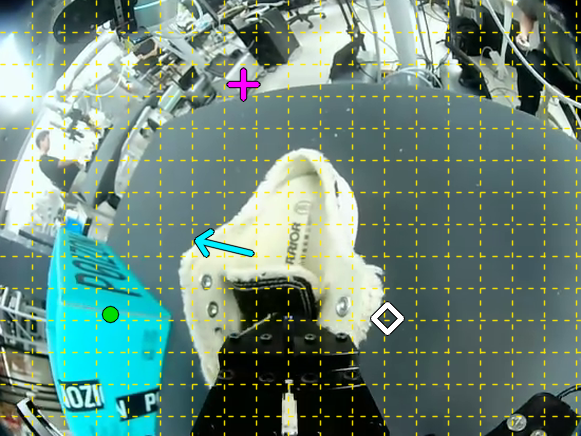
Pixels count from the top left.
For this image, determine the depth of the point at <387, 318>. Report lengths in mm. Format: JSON {"result_mm": 148}
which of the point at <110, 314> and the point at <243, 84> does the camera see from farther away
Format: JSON {"result": "point at <243, 84>"}
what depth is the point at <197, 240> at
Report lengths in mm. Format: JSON {"result_mm": 268}
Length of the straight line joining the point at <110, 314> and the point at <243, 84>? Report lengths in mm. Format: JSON {"result_mm": 1969}
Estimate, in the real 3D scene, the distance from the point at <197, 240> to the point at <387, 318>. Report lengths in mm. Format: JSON {"result_mm": 233}
